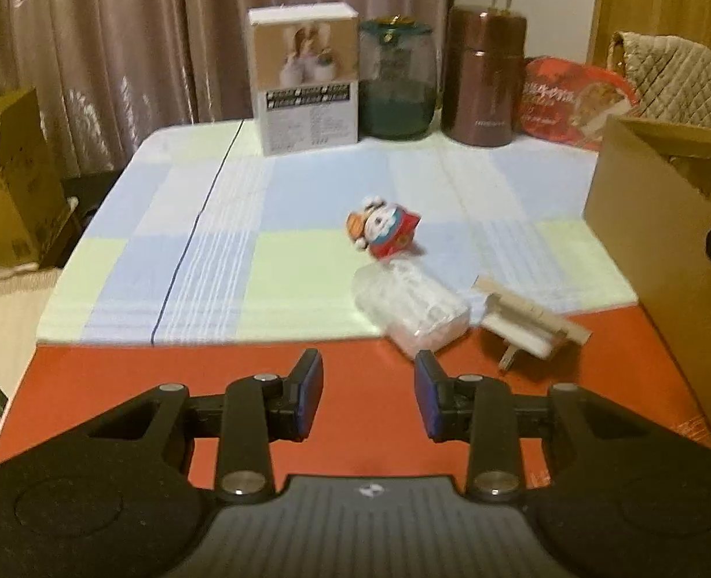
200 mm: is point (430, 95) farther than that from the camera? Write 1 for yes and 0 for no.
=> 1
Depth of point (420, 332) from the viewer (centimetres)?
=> 30.7 cm
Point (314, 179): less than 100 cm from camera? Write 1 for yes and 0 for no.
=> 1
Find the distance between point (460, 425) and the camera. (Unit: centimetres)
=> 9.9 cm
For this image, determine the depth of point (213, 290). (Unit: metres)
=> 0.371 m
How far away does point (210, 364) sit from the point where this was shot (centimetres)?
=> 31.7 cm
